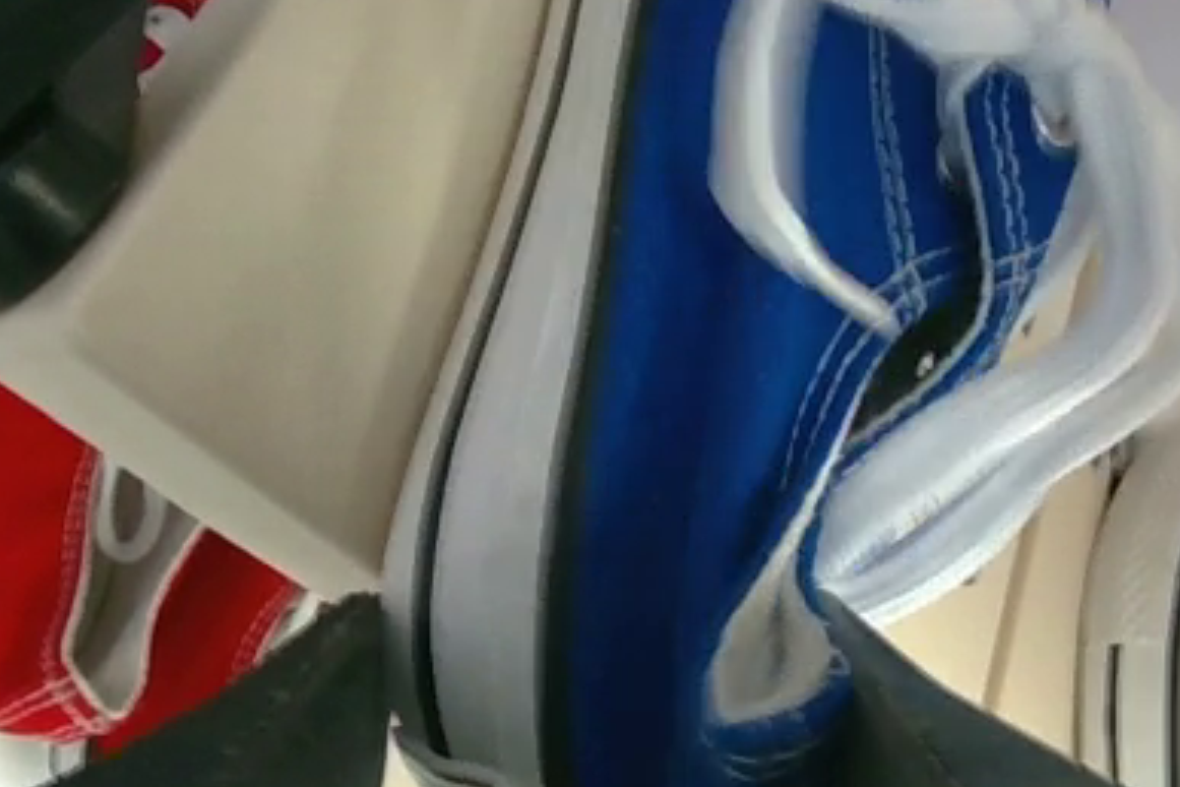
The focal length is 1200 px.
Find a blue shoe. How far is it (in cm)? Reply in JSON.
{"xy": [626, 693], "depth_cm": 12.6}
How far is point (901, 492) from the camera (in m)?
0.148
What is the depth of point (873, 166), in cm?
14.5
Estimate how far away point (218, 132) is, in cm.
13.4
